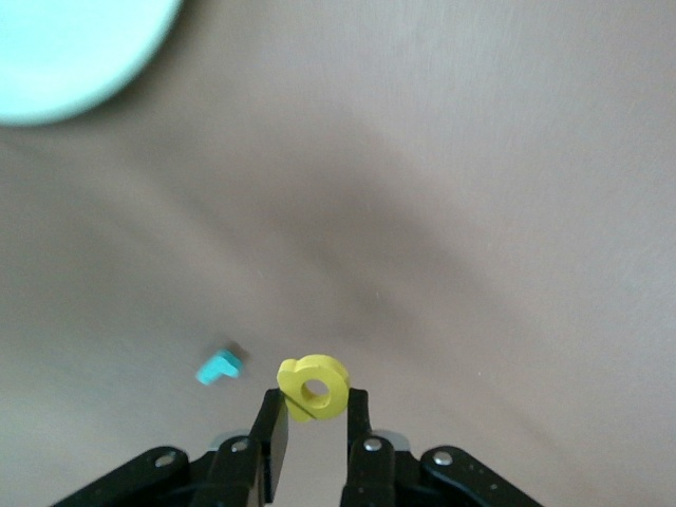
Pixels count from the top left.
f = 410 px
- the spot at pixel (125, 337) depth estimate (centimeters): 25.3
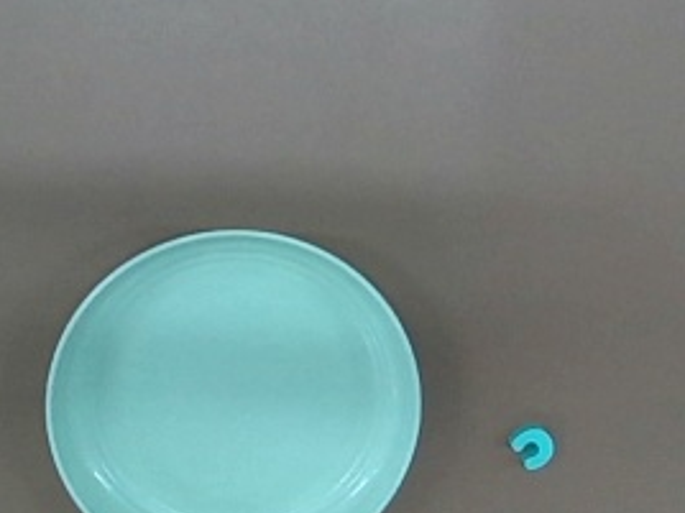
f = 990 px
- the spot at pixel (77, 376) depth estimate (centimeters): 52.8
